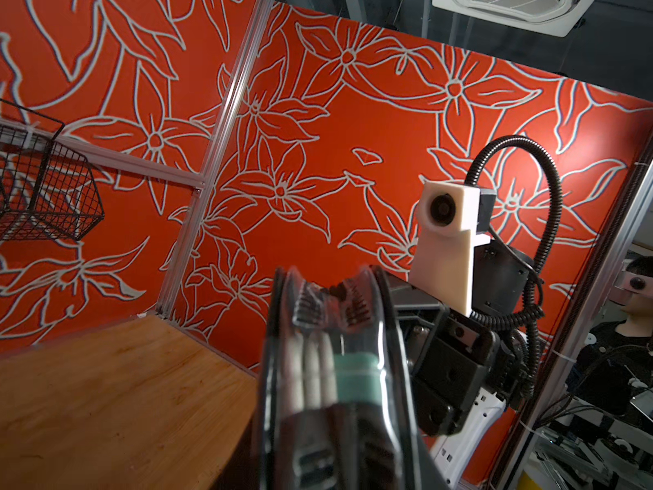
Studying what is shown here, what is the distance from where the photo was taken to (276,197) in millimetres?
813

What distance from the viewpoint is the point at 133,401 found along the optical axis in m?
0.56

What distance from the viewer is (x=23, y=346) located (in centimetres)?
58.6

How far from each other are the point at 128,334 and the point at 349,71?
864 millimetres

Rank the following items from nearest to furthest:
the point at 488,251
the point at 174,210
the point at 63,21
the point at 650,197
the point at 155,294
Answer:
the point at 488,251, the point at 63,21, the point at 650,197, the point at 174,210, the point at 155,294

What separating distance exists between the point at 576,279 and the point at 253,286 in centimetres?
82.7

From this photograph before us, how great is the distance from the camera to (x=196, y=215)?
0.87 meters

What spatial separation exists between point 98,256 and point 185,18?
55.1 centimetres

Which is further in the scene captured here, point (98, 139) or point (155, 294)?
point (155, 294)

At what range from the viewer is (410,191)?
2.310 ft

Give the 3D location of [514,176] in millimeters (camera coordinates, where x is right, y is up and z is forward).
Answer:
(451, 154, 634)

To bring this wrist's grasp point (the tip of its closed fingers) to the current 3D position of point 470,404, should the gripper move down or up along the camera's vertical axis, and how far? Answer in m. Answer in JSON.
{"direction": "down", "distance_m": 0.040}

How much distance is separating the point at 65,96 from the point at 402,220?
0.72 meters

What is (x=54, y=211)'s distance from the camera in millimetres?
546

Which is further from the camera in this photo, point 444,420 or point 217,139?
point 217,139

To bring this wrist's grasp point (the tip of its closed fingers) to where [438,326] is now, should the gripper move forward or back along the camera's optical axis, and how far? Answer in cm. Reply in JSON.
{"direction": "forward", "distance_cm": 6.9}

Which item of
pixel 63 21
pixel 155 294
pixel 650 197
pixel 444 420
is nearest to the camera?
pixel 444 420

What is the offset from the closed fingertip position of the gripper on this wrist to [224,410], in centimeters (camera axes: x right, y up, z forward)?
(-22.4, -28.7, 51.9)

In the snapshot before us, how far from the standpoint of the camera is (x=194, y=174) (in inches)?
31.76

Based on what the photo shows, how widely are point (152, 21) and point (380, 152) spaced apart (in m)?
0.56

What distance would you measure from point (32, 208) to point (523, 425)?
1.06 m

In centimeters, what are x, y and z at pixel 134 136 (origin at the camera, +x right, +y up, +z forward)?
(-42.8, 22.7, 62.7)

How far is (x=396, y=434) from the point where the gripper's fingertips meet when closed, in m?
0.03

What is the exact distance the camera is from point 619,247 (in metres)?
0.56

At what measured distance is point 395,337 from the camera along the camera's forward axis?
81 mm

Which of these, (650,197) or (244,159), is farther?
(244,159)

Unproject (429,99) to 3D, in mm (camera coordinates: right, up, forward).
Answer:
(268, 351, 684)
